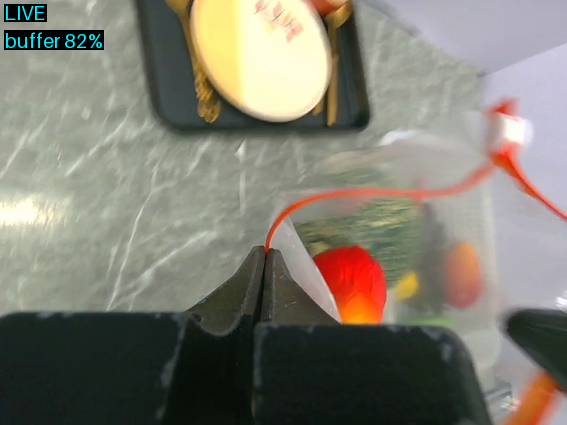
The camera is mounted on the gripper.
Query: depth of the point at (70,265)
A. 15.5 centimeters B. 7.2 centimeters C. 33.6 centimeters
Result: C
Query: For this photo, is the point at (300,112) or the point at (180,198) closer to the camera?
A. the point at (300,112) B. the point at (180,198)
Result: B
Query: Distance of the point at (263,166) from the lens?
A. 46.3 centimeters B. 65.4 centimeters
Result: A
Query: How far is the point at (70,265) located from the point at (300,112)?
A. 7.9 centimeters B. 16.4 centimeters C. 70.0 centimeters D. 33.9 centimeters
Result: D
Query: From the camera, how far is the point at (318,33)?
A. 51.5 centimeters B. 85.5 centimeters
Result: A
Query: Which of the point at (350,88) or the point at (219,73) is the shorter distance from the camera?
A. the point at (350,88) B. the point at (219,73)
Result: B
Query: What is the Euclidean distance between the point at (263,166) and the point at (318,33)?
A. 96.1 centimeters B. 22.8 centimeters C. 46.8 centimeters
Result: B
